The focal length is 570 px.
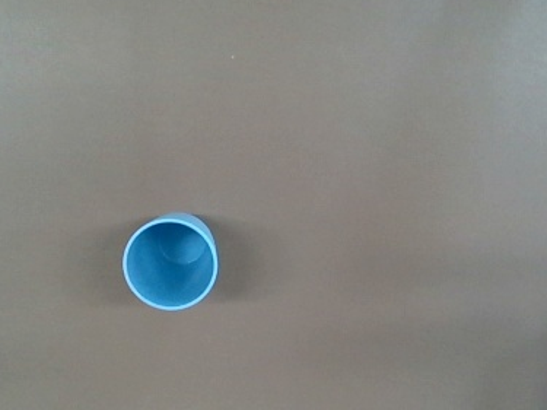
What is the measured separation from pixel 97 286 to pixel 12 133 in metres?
0.171

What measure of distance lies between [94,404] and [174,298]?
7.84 inches

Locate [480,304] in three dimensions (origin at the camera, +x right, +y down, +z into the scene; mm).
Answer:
(216, 105, 592)

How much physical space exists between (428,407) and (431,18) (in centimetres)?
40.0

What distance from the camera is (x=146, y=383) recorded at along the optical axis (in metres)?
0.581

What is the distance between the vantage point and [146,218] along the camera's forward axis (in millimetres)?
560

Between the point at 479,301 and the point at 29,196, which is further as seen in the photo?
the point at 479,301

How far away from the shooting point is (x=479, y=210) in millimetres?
579

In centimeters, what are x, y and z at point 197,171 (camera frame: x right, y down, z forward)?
(-7.5, -3.2, 55.7)

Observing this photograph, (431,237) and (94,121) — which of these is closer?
(94,121)

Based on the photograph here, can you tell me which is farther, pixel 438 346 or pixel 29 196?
pixel 438 346

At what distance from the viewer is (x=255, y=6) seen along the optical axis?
54.2 cm

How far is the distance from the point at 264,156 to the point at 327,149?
62 millimetres

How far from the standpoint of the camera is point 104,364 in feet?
1.890

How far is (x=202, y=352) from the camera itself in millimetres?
580

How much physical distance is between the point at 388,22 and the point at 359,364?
34.3 cm

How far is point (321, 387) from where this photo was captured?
0.593 m

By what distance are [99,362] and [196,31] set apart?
13.69 inches

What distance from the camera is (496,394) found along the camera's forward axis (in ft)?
1.990

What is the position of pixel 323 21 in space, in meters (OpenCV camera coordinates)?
(0.046, -0.172, 0.547)

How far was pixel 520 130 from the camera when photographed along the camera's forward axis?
571mm
